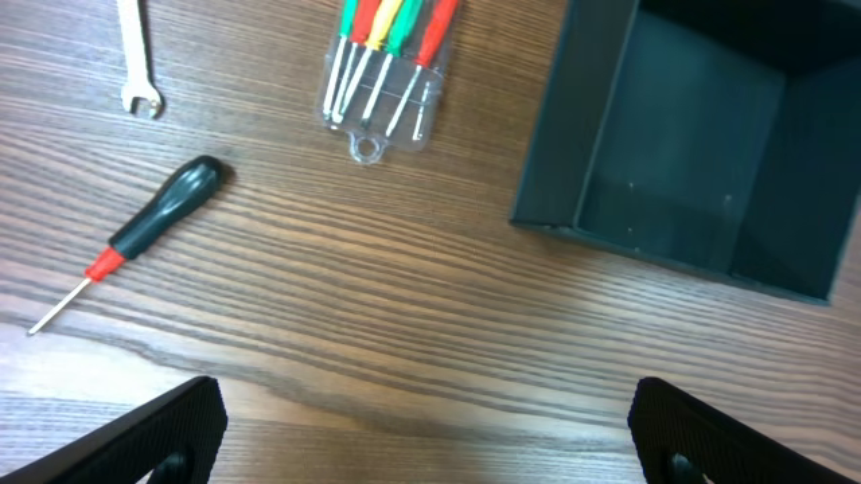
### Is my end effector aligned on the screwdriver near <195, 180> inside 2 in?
No

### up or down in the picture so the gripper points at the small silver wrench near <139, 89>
up

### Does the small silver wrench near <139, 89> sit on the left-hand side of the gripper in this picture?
Yes

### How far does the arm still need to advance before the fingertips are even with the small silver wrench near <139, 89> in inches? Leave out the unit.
7.6

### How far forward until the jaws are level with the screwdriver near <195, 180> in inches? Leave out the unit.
6.6

